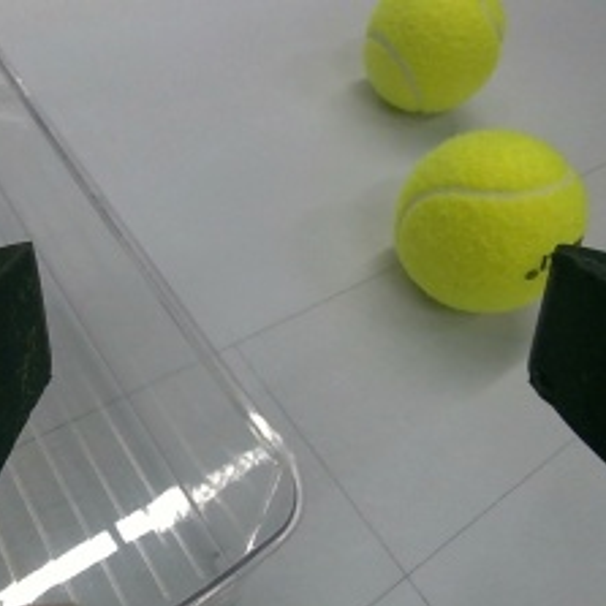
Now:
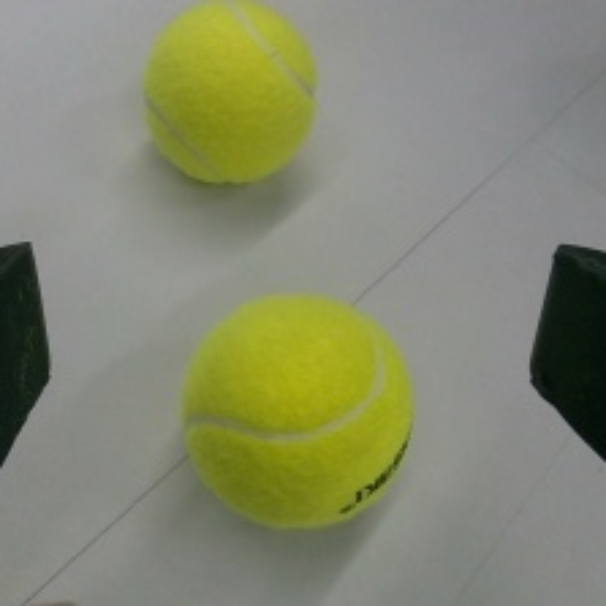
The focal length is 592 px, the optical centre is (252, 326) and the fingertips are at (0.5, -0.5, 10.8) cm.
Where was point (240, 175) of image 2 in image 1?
[434, 99]
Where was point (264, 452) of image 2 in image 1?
[480, 207]
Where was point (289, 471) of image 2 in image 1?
[497, 221]
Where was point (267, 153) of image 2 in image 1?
[462, 77]
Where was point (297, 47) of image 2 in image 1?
[496, 2]
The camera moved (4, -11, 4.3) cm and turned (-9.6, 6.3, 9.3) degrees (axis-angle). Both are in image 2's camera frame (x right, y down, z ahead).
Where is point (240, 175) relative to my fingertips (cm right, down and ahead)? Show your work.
Match in image 1: (434, 99)
Lens distortion: small
Without the rotation = (434, 99) rotated by (9.6, -6.3, -9.3) degrees = (328, -40)
Shift in y = -40 - 175 = -215 px
Pixels from centre = -40 - 326 = -366 px
Depth = (focal length * move down - pixels from centre * move ahead) / shift = (592 * (-11) - (-366) * 4.3) / (-215) = (-6512 - (-1573.8)) / (-215) = -4938.2 / (-215) = 23.0 cm
Right of the camera = (x - centre x) * depth / focal length = (240 - 252) * 23.0 / 592 = -0.5 cm
Down from the camera = (y - centre y) * depth / focal length = (175 - 326) * 23.0 / 592 = -5.9 cm
Offset = (right, down, depth) - fingertips = (-0.5, -5.9, 23.0) - (0.5, -0.5, 10.8) = (-1.0, -5.4, 12.2) cm
Would closing now pinch that exact spot? no
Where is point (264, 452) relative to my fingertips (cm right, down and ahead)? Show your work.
Match in image 1: (480, 207)
Lens distortion: small
Without the rotation = (480, 207) rotated by (9.6, -6.3, -9.3) degrees = (388, 74)
Shift in y = 74 - 452 = -378 px
Pixels from centre = 74 - 326 = -252 px
Depth = (focal length * move down - pixels from centre * move ahead) / shift = (592 * (-11) - (-252) * 4.3) / (-378) = (-6512 - (-1083.6)) / (-378) = -5428.4 / (-378) = 14.4 cm
Right of the camera = (x - centre x) * depth / focal length = (264 - 252) * 14.4 / 592 = 0.3 cm
Down from the camera = (y - centre y) * depth / focal length = (452 - 326) * 14.4 / 592 = 3.1 cm
Offset = (right, down, depth) - fingertips = (0.3, 3.1, 14.4) - (0.5, -0.5, 10.8) = (-0.2, 3.6, 3.6) cm
Would closing now pinch that exact spot? no
